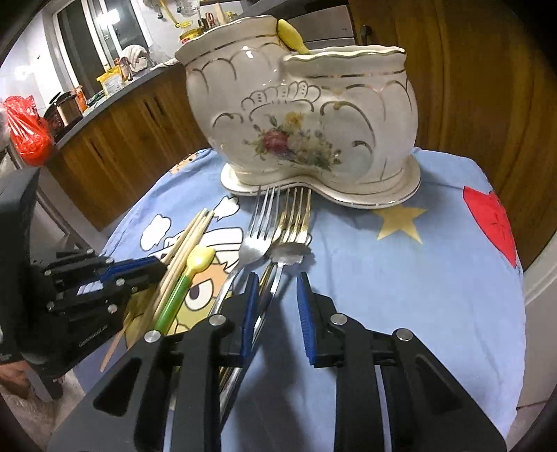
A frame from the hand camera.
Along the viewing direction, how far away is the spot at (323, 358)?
6.4 cm.
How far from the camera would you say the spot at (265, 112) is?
12.4 cm.
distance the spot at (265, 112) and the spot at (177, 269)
14.3 cm.
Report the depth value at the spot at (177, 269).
17.0 cm.
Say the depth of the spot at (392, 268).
12.3 cm.
